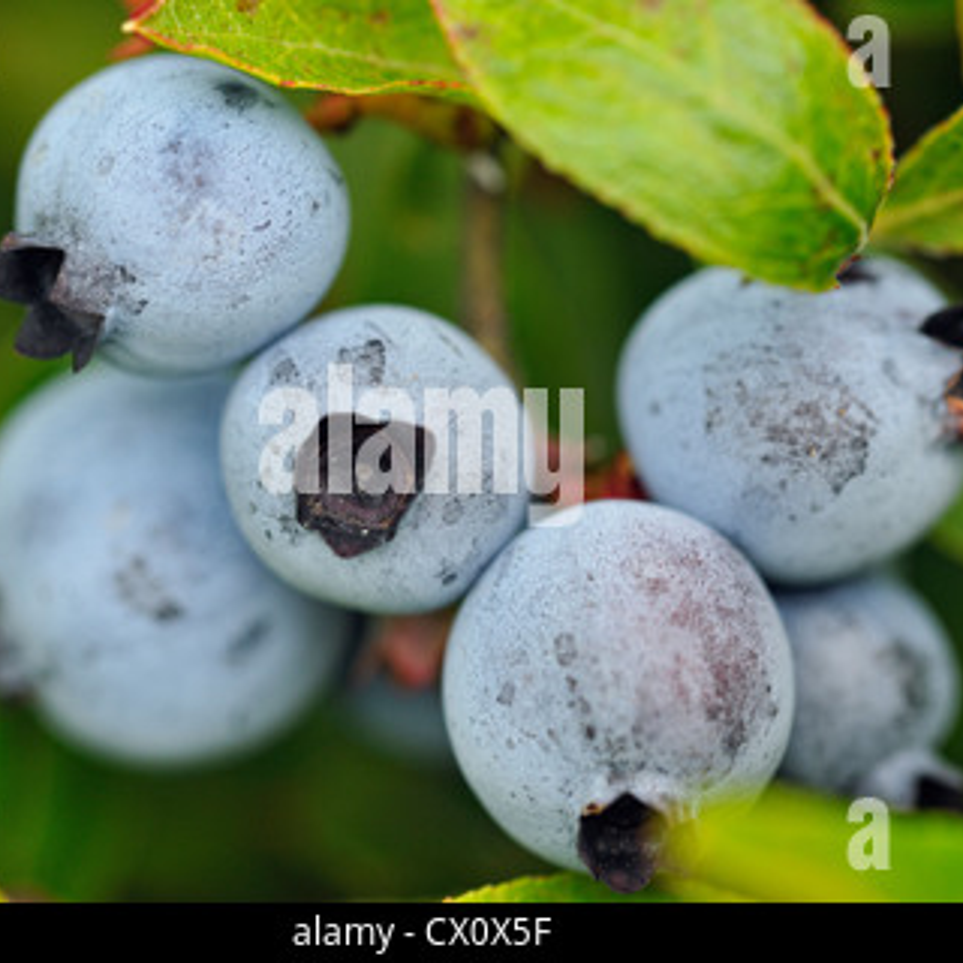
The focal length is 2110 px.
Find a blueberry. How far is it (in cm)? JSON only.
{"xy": [133, 579], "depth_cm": 5.4}
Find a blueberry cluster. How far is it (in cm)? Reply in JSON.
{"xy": [428, 498], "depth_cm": 4.7}
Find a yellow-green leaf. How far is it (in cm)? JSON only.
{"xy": [594, 892], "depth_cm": 4.8}
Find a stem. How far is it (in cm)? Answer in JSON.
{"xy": [486, 257], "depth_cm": 5.8}
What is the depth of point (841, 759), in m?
0.052
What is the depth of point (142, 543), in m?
0.054
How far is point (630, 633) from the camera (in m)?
0.046
